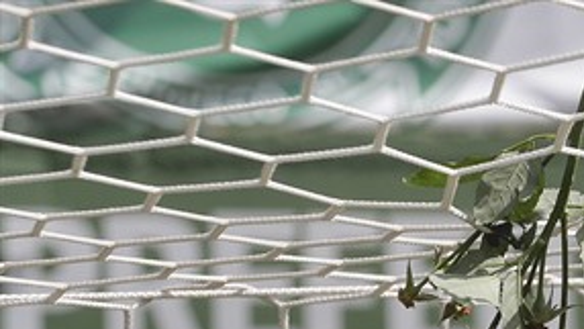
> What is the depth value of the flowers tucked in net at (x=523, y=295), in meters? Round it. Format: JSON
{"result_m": 2.1}
